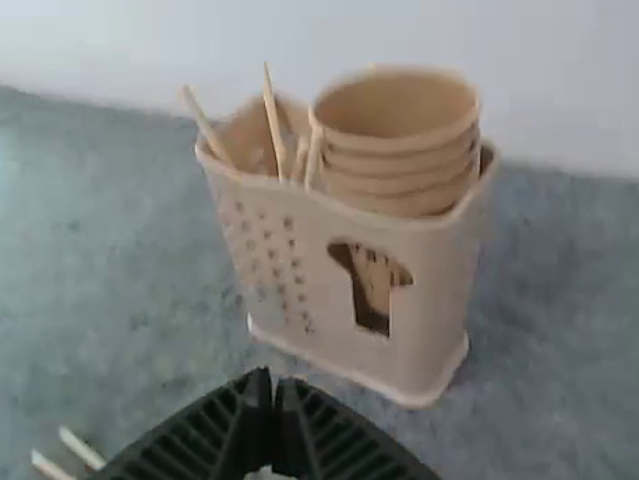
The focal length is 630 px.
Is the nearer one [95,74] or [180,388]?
[180,388]

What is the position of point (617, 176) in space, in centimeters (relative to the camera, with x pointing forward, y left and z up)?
(46.8, -21.5, 4.6)

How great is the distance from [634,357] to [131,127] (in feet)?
1.538

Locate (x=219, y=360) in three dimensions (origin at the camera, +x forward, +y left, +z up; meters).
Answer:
(0.403, 0.064, -0.077)

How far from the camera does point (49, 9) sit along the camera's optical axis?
675 millimetres

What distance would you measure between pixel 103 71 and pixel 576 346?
1.853 ft

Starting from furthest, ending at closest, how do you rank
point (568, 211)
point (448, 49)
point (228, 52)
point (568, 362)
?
point (228, 52)
point (448, 49)
point (568, 211)
point (568, 362)

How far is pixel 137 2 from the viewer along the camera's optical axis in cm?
62.2

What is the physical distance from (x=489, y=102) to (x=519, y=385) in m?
0.262

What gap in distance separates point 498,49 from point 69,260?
37.1 centimetres

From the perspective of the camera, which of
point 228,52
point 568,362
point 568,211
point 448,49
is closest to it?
point 568,362

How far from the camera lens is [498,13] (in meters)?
0.486

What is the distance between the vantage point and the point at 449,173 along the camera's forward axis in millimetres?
294

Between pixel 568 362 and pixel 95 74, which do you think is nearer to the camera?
pixel 568 362

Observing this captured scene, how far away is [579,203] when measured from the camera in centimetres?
45.3

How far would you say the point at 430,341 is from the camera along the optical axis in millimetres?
352

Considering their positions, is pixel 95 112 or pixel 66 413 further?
pixel 95 112

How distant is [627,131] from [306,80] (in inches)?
10.94

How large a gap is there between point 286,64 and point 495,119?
0.199 metres

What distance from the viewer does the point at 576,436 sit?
0.340 meters

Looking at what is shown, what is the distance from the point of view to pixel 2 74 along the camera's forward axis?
778 millimetres

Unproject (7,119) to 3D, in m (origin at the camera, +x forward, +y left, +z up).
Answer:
(0.651, 0.321, 0.124)

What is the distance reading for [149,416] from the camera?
379 mm
